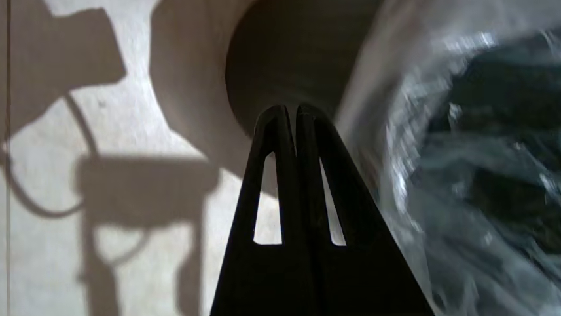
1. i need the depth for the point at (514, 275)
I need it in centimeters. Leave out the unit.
29.0
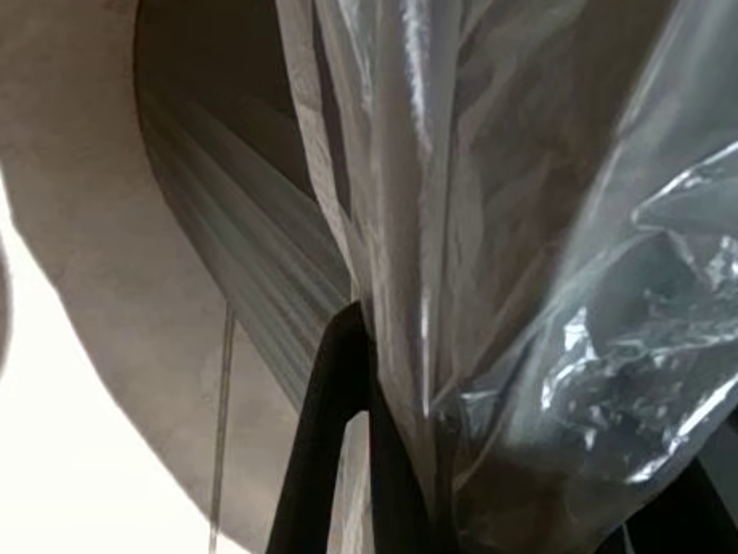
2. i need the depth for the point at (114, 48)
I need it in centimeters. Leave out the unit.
34.6
